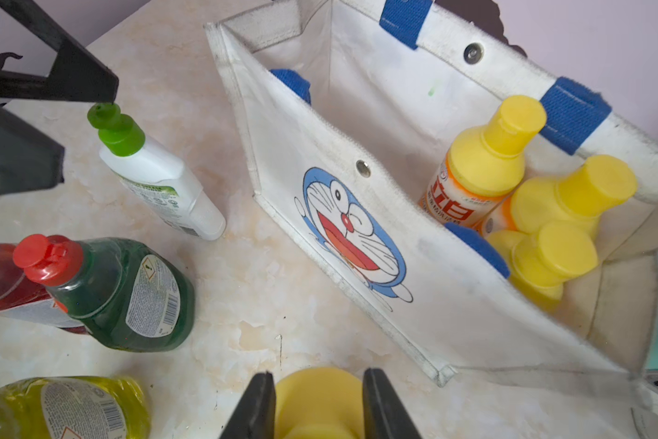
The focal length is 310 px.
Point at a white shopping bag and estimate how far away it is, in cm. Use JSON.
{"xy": [410, 75], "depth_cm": 28.7}
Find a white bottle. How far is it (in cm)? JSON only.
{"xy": [160, 178], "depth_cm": 28.7}
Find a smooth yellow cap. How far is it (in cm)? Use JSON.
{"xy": [601, 183], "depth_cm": 17.6}
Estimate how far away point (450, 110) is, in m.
0.277
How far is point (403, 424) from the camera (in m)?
0.066
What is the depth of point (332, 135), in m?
0.196
